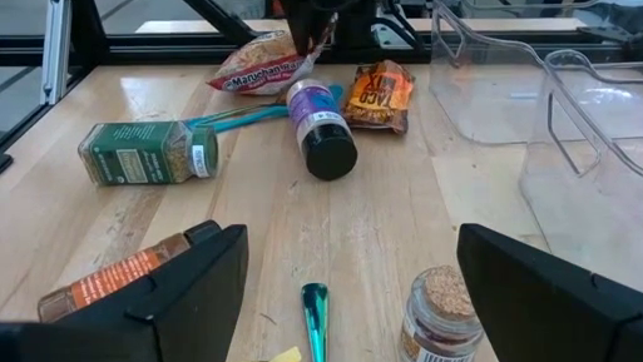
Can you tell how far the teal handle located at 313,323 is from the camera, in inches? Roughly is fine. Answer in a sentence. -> In camera coordinates, the teal handle located at 313,323 has a depth of 9 inches.
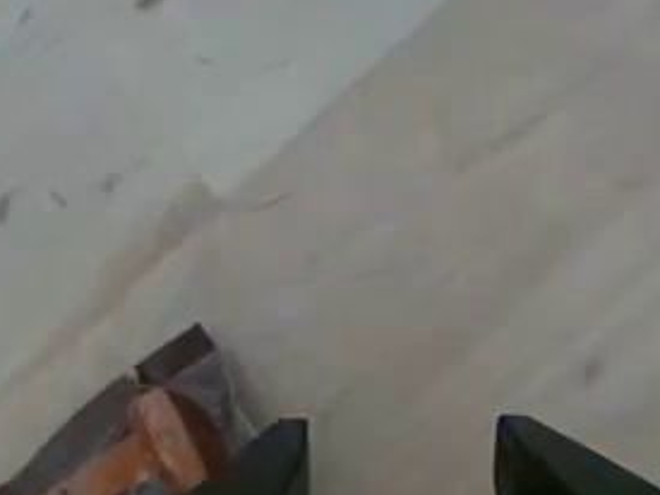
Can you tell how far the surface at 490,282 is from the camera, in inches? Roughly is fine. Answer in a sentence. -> In camera coordinates, the surface at 490,282 has a depth of 5 inches.
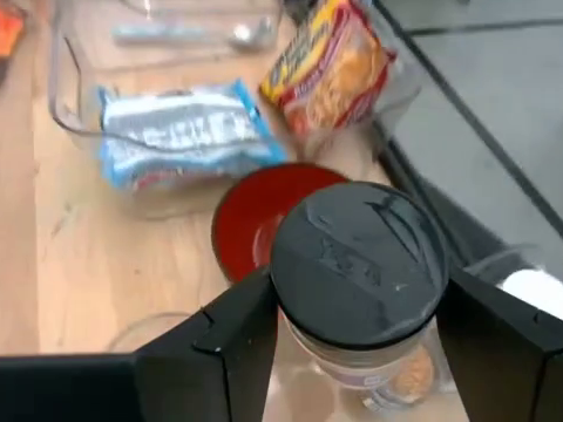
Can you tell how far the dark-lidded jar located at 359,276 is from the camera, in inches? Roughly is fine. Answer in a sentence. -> In camera coordinates, the dark-lidded jar located at 359,276 has a depth of 3 inches.
